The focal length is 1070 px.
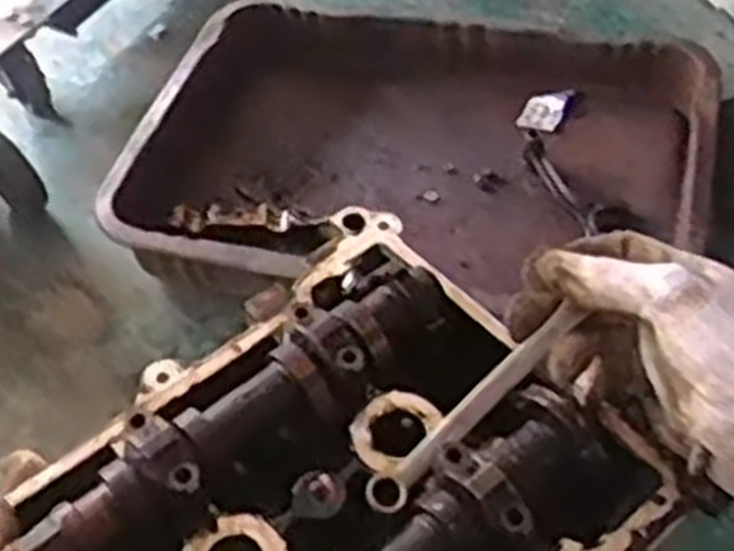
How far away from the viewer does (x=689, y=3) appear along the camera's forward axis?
5.061 feet

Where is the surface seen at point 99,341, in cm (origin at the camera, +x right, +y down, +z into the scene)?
(-30.1, 6.9, 122.3)

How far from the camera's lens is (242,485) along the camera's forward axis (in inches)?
19.34

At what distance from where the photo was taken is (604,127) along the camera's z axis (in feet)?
4.385

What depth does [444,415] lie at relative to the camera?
0.485 m

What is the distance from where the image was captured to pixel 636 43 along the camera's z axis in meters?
1.321

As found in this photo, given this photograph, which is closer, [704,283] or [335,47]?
[704,283]

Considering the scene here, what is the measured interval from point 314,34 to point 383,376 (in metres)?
1.003

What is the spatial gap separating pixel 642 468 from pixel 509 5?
1.133 metres

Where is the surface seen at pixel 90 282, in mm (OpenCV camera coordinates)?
(-325, 3, 1267)

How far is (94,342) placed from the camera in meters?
1.223

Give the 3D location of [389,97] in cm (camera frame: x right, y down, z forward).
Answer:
(3.1, -24.1, 140.7)

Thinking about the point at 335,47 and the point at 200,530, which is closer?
the point at 200,530

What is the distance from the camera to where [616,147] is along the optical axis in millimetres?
1320

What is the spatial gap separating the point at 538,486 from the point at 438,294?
0.107 m

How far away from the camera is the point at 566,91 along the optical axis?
4.471 ft

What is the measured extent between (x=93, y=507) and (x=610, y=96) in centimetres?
105.2

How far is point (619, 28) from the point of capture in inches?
54.01

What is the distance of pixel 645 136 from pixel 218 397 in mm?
954

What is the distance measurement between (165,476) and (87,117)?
108.6cm
